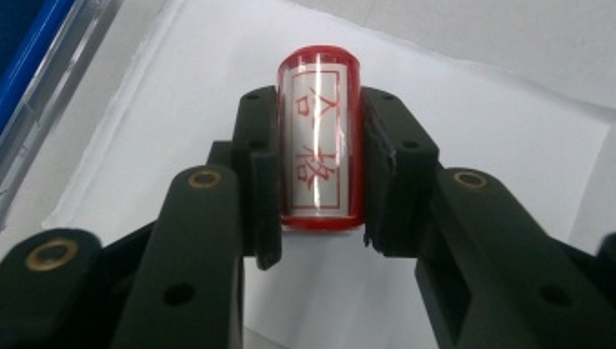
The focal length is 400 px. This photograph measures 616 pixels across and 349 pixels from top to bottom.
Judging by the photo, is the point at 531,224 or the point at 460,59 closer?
the point at 531,224

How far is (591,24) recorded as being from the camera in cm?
14.4

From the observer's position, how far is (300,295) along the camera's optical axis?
126 millimetres

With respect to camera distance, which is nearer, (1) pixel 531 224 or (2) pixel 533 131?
(1) pixel 531 224

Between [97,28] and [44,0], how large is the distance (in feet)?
0.06

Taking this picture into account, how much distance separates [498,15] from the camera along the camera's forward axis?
143 millimetres

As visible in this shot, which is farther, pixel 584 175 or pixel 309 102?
pixel 584 175

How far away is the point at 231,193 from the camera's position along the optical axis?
0.08 m

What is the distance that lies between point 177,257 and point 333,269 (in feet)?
0.25

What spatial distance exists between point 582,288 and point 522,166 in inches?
3.33

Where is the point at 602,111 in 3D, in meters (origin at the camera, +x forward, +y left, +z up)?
(0.138, -0.100, 0.022)

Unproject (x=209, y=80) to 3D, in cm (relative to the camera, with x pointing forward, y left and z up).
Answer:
(13.3, 3.4, 3.2)

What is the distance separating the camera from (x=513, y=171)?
133 mm

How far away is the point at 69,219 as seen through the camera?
0.412ft

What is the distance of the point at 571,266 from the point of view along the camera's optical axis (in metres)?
0.06

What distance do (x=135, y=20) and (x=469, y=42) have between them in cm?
12.0

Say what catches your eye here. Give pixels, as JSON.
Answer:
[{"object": "clear cylindrical stamp", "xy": [318, 148]}]

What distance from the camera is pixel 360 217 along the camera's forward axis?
0.322ft
